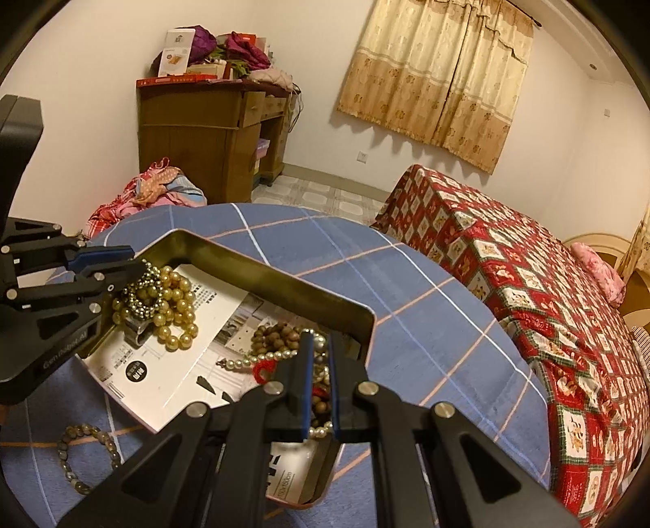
Operator: please estimate depth for the spot at pixel (498, 288)
Robot: 0.418 m
Operator: I'd like the distance from the camera to the spot at pixel (248, 386).
Robot: 0.166 m
Operator: What is the Euclidean distance between the spot at pixel (498, 288) and the spot at pixel (248, 386)?
Robot: 0.499 m
Operator: So how far away from us is the spot at pixel (146, 133) in this picture?
Robot: 0.877 m
Operator: quick q: the spot at pixel (447, 353) farther from cam than the spot at pixel (501, 321)? Yes or no?
Robot: No
Operator: Guess how far the spot at pixel (321, 116) is from the lens.
Robot: 1.791 m
Operator: Range to the spot at pixel (310, 193)?
Robot: 1.957 m
